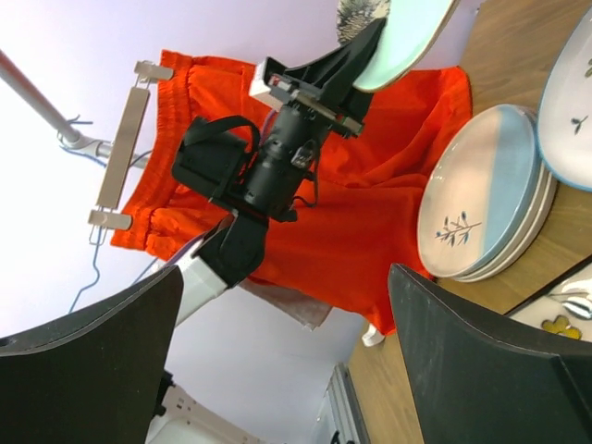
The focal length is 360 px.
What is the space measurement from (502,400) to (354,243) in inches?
18.80

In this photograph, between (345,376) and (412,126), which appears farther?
(345,376)

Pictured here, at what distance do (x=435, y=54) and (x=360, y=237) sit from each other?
1.247 ft

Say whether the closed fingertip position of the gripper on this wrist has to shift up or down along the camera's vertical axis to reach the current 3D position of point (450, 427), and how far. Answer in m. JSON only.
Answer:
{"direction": "down", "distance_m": 0.030}

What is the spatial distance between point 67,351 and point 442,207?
468mm

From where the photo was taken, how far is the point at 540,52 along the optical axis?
0.41m

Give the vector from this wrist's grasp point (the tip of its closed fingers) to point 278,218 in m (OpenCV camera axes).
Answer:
(-0.015, -0.025, 0.242)

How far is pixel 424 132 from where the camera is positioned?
1.920ft

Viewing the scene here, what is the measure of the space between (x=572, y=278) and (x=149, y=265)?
2.202 ft

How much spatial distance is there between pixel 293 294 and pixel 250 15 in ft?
1.58

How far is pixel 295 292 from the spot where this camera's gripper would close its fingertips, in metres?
0.40

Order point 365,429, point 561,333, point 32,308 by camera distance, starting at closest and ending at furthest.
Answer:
point 561,333 → point 365,429 → point 32,308

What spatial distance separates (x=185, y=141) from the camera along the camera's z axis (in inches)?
13.85

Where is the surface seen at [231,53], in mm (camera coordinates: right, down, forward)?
(-118, -301, 637)

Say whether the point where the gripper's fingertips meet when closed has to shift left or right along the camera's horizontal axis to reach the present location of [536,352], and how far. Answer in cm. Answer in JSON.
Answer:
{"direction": "right", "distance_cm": 4.4}

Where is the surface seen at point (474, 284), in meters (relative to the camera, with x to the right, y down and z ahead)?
(0.202, 0.070, 0.416)

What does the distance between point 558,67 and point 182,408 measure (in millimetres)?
562

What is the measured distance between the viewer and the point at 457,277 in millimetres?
408

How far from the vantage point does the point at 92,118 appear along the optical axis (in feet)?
2.11

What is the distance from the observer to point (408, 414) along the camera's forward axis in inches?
18.64

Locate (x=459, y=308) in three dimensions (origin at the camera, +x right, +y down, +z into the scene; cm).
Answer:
(4.2, 2.2, 9.4)

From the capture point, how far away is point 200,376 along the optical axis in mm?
786

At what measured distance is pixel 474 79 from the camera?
1.807 feet

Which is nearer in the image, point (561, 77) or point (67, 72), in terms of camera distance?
point (561, 77)

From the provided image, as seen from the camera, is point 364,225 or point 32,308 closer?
point 364,225

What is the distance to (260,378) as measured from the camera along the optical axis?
2.619 ft

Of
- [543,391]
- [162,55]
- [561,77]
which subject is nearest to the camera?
[543,391]
